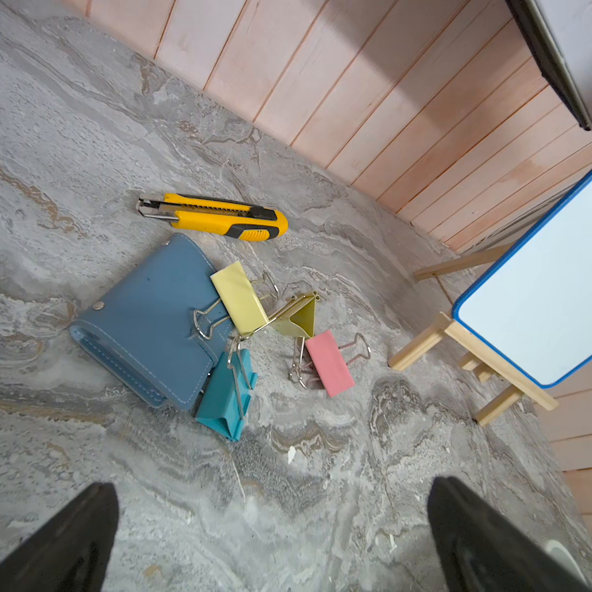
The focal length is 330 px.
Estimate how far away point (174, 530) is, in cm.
18.4
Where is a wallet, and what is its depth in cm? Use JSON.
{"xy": [138, 334], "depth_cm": 19.3}
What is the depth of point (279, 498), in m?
0.23
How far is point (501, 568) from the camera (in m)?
0.07
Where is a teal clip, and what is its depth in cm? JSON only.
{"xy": [227, 395], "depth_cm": 21.3}
